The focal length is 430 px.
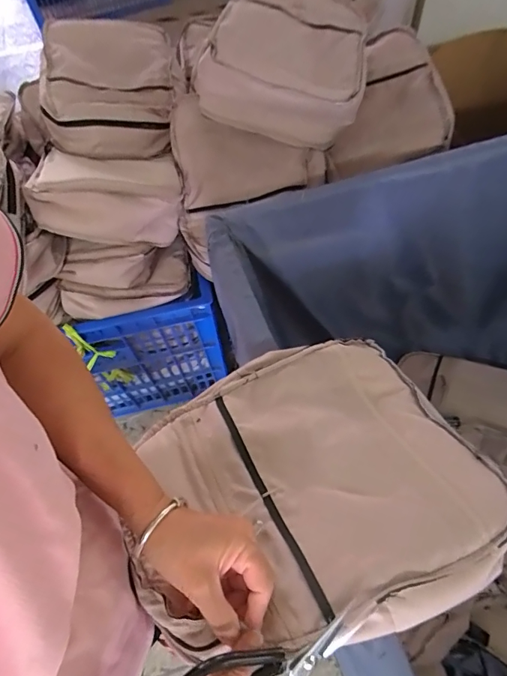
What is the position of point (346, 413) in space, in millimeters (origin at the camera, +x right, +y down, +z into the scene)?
(108, 88, 492)

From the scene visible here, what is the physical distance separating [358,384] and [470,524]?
19.0 centimetres

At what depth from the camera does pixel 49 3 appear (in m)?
2.196

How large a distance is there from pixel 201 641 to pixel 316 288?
2.119 feet

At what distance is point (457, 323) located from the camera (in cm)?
117.9

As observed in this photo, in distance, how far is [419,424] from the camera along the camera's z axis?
479mm

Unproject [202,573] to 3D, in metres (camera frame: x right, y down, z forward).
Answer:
(-0.041, 0.186, 0.330)

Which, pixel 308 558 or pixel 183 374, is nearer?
pixel 308 558

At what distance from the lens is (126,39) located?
1040 mm

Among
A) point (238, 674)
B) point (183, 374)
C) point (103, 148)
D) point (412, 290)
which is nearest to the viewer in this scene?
point (238, 674)

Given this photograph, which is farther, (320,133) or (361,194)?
(320,133)

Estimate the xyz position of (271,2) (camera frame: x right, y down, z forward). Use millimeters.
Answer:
(36, -678, 905)

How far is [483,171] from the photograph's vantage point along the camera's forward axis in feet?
2.618

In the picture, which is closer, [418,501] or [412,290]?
[418,501]

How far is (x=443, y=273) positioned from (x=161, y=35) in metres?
0.869

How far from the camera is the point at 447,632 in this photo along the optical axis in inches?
34.82

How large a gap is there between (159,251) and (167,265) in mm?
37

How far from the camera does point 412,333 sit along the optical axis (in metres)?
1.223

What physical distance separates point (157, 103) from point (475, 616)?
1.333m

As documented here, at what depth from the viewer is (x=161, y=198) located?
0.855 meters

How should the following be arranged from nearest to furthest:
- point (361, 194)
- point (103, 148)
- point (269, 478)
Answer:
point (269, 478) < point (361, 194) < point (103, 148)

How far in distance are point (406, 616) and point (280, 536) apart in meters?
0.125

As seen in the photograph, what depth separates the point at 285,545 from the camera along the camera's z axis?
397 mm
